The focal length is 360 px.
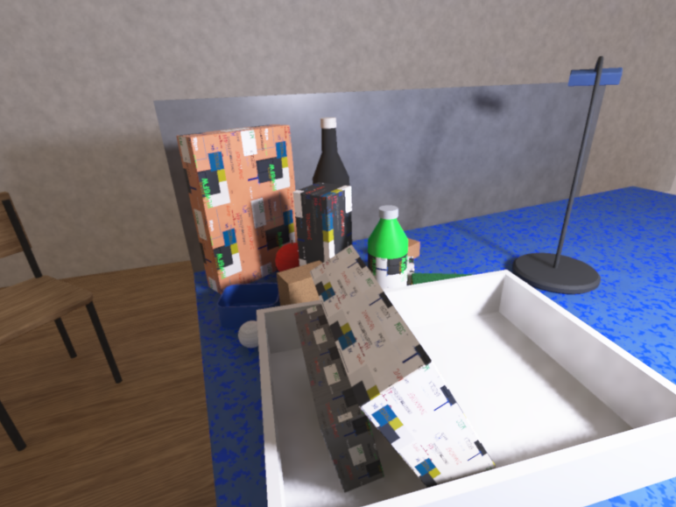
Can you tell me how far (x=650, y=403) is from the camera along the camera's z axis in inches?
14.71

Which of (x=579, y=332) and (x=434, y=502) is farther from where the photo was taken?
(x=579, y=332)

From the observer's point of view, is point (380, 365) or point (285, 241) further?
point (285, 241)

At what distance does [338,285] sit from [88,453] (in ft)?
4.97

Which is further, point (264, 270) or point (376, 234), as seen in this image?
point (264, 270)

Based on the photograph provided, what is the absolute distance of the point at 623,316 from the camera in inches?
23.05

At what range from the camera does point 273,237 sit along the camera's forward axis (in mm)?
751

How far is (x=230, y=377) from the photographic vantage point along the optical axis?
497 millimetres

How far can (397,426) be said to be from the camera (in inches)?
10.42

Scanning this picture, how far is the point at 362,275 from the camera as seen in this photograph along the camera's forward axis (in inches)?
14.59

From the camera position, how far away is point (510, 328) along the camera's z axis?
1.851 feet

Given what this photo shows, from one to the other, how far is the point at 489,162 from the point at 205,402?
146.5cm

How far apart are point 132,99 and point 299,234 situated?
2.33 metres

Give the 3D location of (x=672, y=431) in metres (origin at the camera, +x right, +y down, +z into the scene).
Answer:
(0.289, 0.154, 0.311)

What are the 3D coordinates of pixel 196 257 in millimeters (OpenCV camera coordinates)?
(-378, 12, 975)

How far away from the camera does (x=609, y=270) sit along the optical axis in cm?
72.7

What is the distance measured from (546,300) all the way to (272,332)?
15.24 inches
